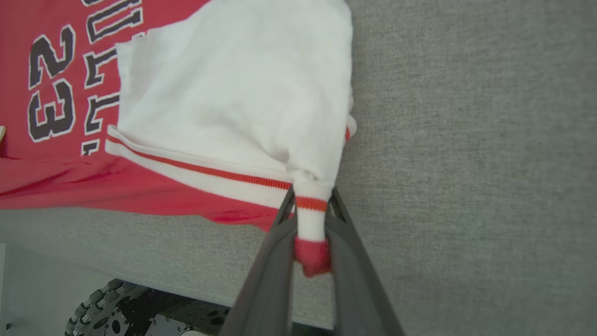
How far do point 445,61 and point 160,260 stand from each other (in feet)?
0.641

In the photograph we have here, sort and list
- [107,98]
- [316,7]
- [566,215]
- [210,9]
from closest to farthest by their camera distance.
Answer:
[566,215]
[316,7]
[210,9]
[107,98]

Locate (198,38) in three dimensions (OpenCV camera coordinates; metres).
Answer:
(-0.055, -0.072, 0.131)

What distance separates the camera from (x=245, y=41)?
11.7 cm

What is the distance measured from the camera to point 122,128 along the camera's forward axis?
14.9 cm

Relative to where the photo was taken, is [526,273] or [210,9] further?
[210,9]

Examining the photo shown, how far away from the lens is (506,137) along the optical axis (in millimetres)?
88

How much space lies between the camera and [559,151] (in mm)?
82

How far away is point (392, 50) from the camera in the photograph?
101mm

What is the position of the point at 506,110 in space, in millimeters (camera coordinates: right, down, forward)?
(80, -22, 88)

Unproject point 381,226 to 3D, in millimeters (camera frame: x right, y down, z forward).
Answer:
(38, 26, 106)

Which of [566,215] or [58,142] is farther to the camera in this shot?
[58,142]

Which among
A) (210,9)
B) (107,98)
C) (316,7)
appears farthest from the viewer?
(107,98)

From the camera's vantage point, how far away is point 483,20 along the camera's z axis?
89 millimetres

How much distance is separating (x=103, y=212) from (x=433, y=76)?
0.229 meters

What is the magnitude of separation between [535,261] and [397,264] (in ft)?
0.170

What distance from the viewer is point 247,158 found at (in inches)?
4.78

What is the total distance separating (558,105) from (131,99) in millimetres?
216

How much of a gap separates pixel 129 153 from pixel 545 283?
0.740ft

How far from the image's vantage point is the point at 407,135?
101mm

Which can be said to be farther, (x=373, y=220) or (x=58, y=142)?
(x=58, y=142)

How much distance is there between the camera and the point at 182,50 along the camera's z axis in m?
0.138

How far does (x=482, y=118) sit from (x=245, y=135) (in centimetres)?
10.2
